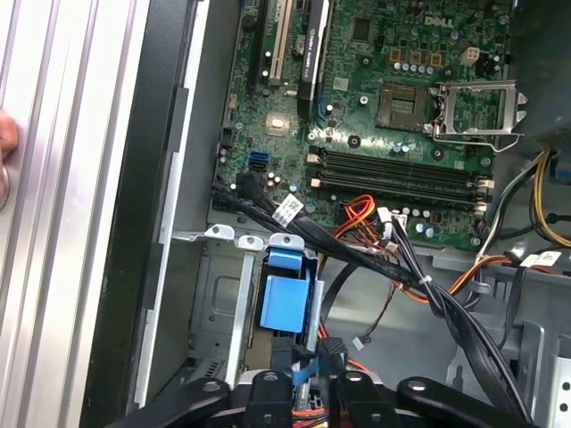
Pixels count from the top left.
how far between point <231, 367> and point <261, 282>
Options: 4.6 centimeters | 3.3 centimeters
4.6 centimeters
distance point <337, 206> and point <321, 321>
Options: 6.7 centimeters | 9.5 centimeters
9.5 centimeters
Find the depth of point <551, 296>.
Options: 21.9 centimeters | 218.1 centimeters | 101.3 centimeters | 47.1 centimeters
21.9 centimeters
Is it more than 30 centimeters from the camera to point <261, 282>?
Options: No | Yes
No
How far is point <321, 321> from me, looking through this camera?
Options: 25.4 centimeters | 13.4 centimeters
25.4 centimeters
Is point <231, 367> in front of point <337, 206>, as seen from the camera?
Options: No | Yes
Yes
